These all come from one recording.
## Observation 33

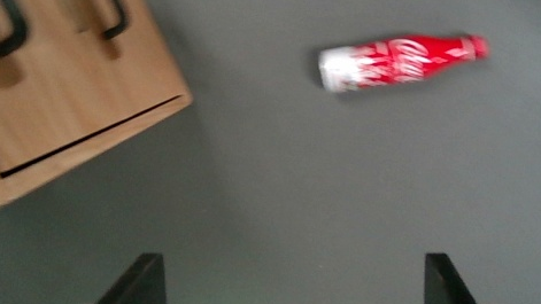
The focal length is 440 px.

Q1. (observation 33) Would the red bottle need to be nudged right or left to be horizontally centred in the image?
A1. left

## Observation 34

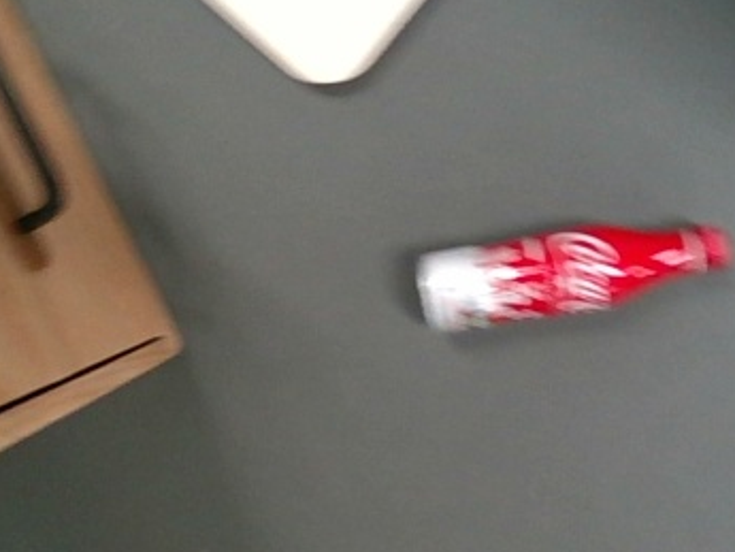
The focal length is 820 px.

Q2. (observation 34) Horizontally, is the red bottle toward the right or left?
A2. right

